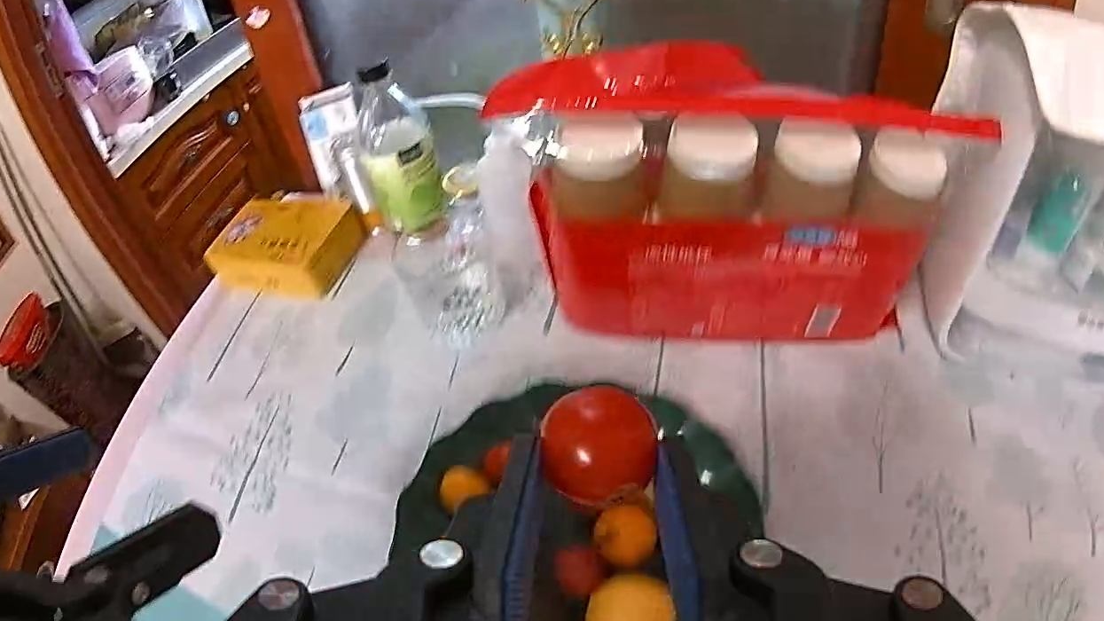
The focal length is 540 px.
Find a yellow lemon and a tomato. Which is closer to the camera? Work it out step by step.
Yellow lemon: at (630, 617), depth ≈ 26.1 cm
Tomato: at (598, 442), depth ≈ 11.2 cm
Comparison: 11.2 < 26.1
Closer: tomato
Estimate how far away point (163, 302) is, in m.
1.035
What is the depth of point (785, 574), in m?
0.072
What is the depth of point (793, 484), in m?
0.356
